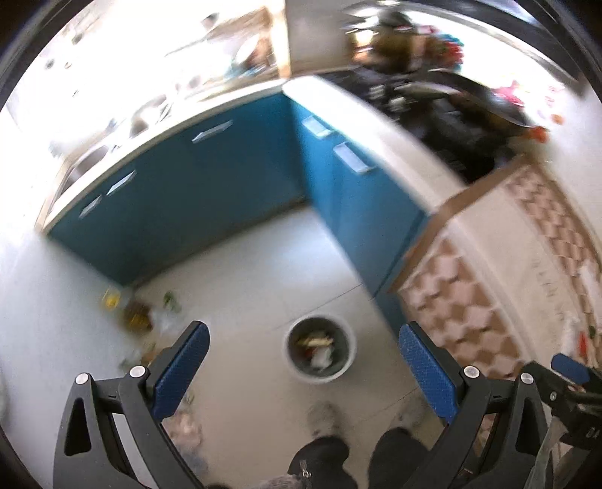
Please report the distance between the lens and the spot at <217, 242>. Reply in plain English.
Measured from the camera, the spot at <217, 242> is 1283 mm away.
Any idea how far the spot at <220, 225> is from the spot at <147, 189>? Reply in plain English.
A straight line from the spot at <220, 225> to the spot at <147, 189> would be 471 mm long.
Tell me how far into the scene the spot at <147, 189> sits, measured from the camera. Reply in plain English.
The distance between the lens and the spot at <147, 189> is 756 mm.
Determine whether the spot at <135, 361> or the spot at <142, 100> is closer to the camera. Reply in plain English.
Looking at the spot at <135, 361> and the spot at <142, 100>, what sits nearer the lens is the spot at <142, 100>.
Is the spot at <220, 225> nearer to the point the photo was taken from than the spot at <464, 278>?
no
Depth reading at the spot at <433, 179>? Reply in plain English.
The depth of the spot at <433, 179> is 378 mm.
Could you work out the distance between the spot at <142, 100> and the spot at <433, 179>? Reply in plain English.
In the real scene, the spot at <142, 100> and the spot at <433, 179> are separated by 1093 mm, point to point.
I need the actual distance from the spot at <217, 242> to the spot at <464, 278>, not the on-screen one. Reply in plain English.
The vector from the spot at <217, 242> to the spot at <464, 278> has a length of 1232 mm.
